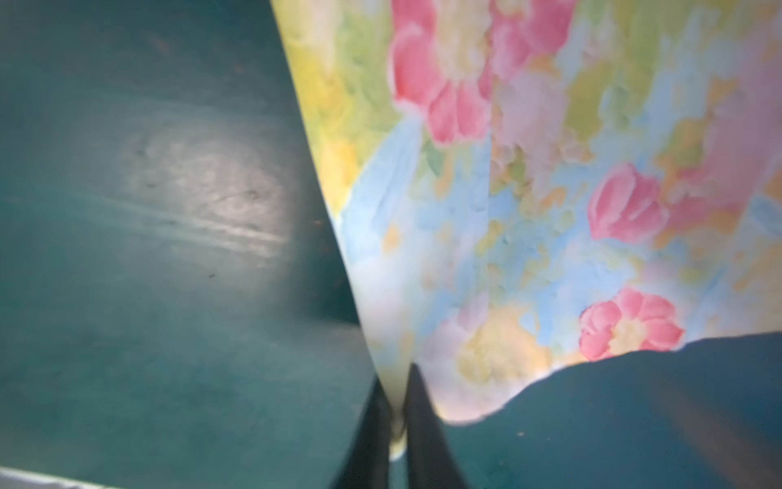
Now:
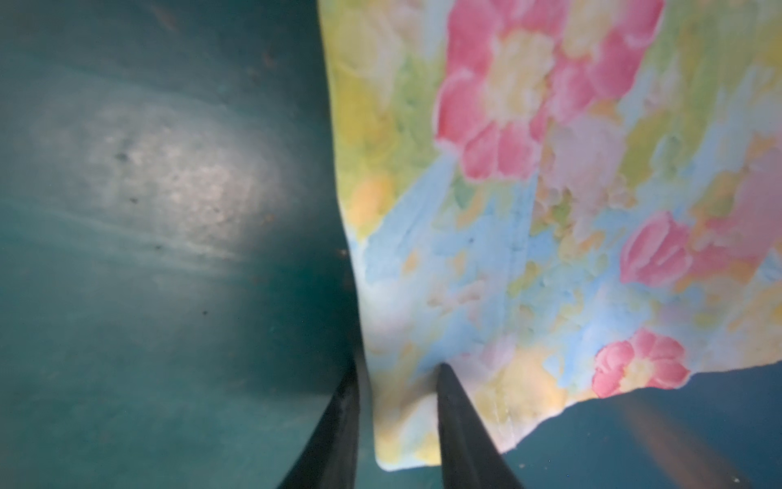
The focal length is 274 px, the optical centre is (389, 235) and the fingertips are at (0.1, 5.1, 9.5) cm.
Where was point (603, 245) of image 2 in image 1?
[566, 201]
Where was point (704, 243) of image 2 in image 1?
[678, 194]
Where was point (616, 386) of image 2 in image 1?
[606, 348]
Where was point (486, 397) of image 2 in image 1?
[466, 358]
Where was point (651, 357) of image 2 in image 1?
[641, 318]
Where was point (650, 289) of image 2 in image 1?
[627, 245]
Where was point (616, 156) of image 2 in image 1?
[560, 110]
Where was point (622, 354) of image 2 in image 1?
[608, 314]
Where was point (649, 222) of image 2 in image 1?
[611, 175]
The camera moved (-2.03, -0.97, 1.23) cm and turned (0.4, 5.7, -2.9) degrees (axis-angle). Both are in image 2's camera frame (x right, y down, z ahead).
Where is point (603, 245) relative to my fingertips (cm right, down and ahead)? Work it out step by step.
Match in image 1: (566, 201)
Lens distortion: small
Without the rotation = (566, 201) rotated by (-0.4, -5.7, 2.9) degrees = (531, 213)
Parallax in x = 531 - 603 = -72 px
Pixels from centre = 531 - 389 = 142 px
Depth = (focal length × move right - pixels from centre × move ahead) / parallax = (274 × (-2.03) - 142 × 1.23) / (-72) = (-556.22 - 174.66) / (-72) = -730.88 / (-72) = 10.2 cm
Right of the camera = (x - centre x) × depth / focal length = (603 - 389) × 10.2 / 274 = 8.0 cm
Down from the camera = (y - centre y) × depth / focal length = (245 - 235) × 10.2 / 274 = 0.4 cm
From the fingertips = (right, down, depth) - fingertips = (8.0, 0.4, 10.2) - (0.1, 5.1, 9.5) = (7.9, -4.7, 0.7) cm
Between the fingers? no
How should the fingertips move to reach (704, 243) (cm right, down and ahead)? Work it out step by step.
Match in image 1: (678, 194)
Lens distortion: small
Without the rotation = (678, 194) rotated by (-0.4, -5.7, 2.9) degrees = (627, 212)
Parallax in x = 627 - 704 = -77 px
Pixels from centre = 627 - 389 = 238 px
Depth = (focal length × move right - pixels from centre × move ahead) / parallax = (274 × (-2.03) - 238 × 1.23) / (-77) = (-556.22 - 292.74) / (-77) = -848.96 / (-77) = 11.0 cm
Right of the camera = (x - centre x) × depth / focal length = (704 - 389) × 11.0 / 274 = 12.6 cm
Down from the camera = (y - centre y) × depth / focal length = (243 - 235) × 11.0 / 274 = 0.3 cm
From the fingertips = (right, down, depth) - fingertips = (12.6, 0.3, 11.0) - (0.1, 5.1, 9.5) = (12.5, -4.8, 1.5) cm
Between the fingers? no
